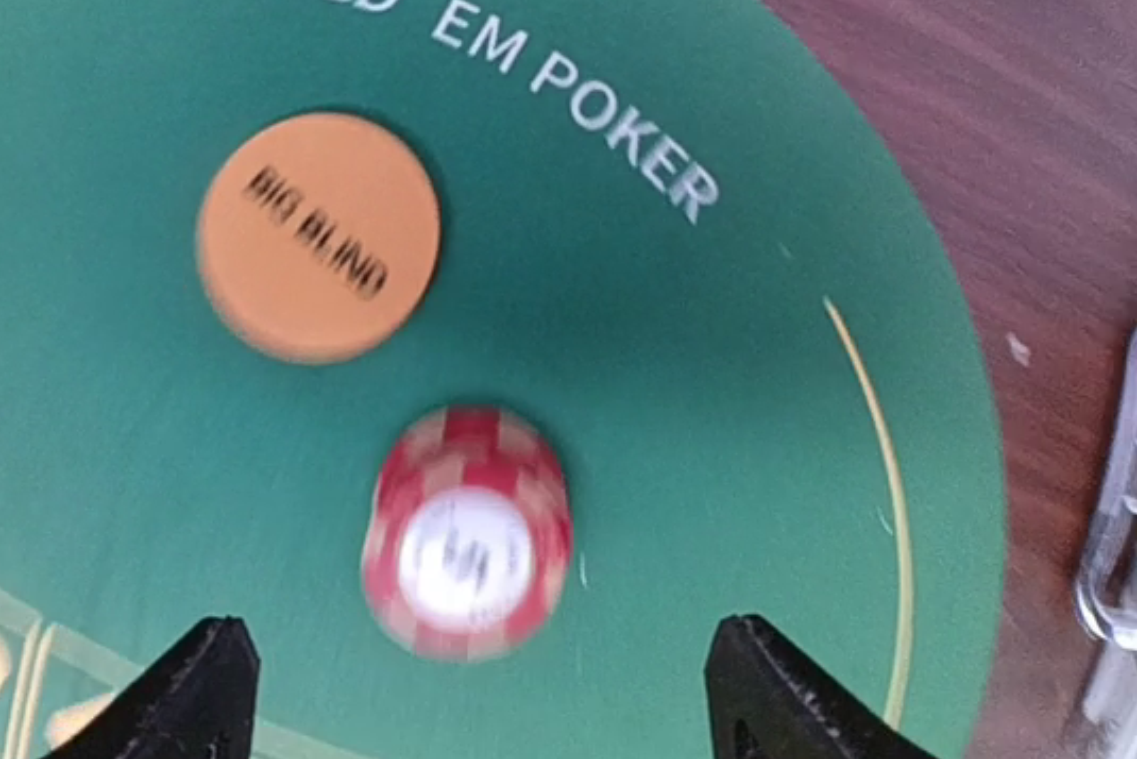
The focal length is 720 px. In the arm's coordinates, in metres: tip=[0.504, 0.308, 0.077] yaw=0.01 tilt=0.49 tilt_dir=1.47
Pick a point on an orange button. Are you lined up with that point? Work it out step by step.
Orange button: pixel (319, 220)
Where the gripper would land: (467, 575)
Offset right in the picture ~ -0.028 m
Offset up in the picture ~ 0.071 m
Picture right, in the arm's axes = (cos(yaw), sin(yaw)) = (cos(0.01), sin(0.01)) = (1.000, 0.010)
Picture up, in the arm's axes = (-sin(yaw), cos(yaw)) = (-0.010, 1.000)
Move = offset right * picture right + offset up * picture up = -0.028 * (1.000, 0.010) + 0.071 * (-0.010, 1.000) = (-0.029, 0.071) m
New position = tip + move = (0.504, 0.308) + (-0.029, 0.071) = (0.475, 0.379) m
Length of the move = sqrt((-0.029)**2 + 0.071**2) = 0.077 m
Lined up (within 0.02 m)? 0.077 >= 0.02, so no
